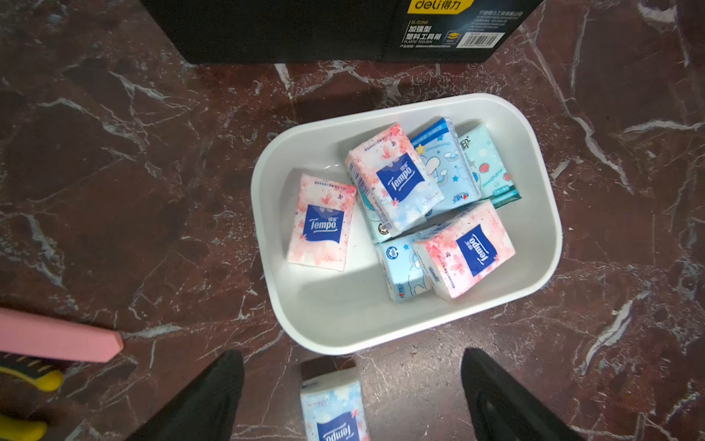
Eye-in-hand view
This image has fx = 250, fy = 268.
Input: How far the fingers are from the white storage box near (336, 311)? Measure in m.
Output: 0.132 metres.
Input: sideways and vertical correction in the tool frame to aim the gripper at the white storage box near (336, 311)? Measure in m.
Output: Left by 0.014 metres, down by 0.083 metres.
